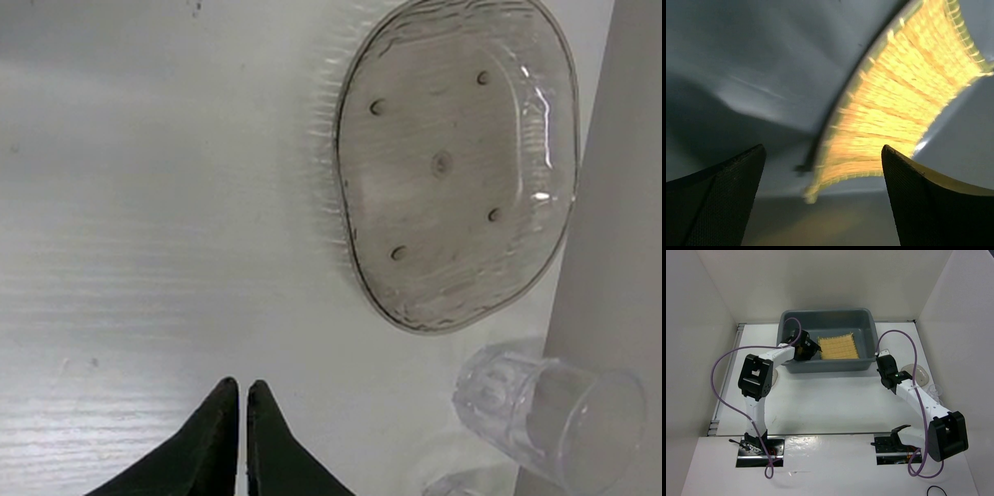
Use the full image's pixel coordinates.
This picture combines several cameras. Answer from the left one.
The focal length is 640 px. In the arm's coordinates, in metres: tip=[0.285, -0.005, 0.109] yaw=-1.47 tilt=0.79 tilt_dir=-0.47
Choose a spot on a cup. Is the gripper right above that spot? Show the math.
Cup: pixel (550, 403)
Spot straight below the gripper: (123, 309)
Error right in the image ≈ 0.184 m
Error up in the image ≈ -0.056 m
Image right, in the arm's axes = (cos(yaw), sin(yaw)) = (cos(-1.47), sin(-1.47)) = (0.101, -0.995)
Image up, in the arm's axes = (-sin(yaw), cos(yaw)) = (0.995, 0.101)
Move = error right × image right + error up × image up = 0.184 × (0.101, -0.995) + (-0.056) × (0.995, 0.101) = (-0.037, -0.189) m
New position = tip + move = (0.285, -0.005) + (-0.037, -0.189) = (0.248, -0.194) m
Distance to move = √((-0.037)² + (-0.189)²) = 0.193 m
Lined up (within 0.02 m)? 0.193 ≥ 0.02, so no
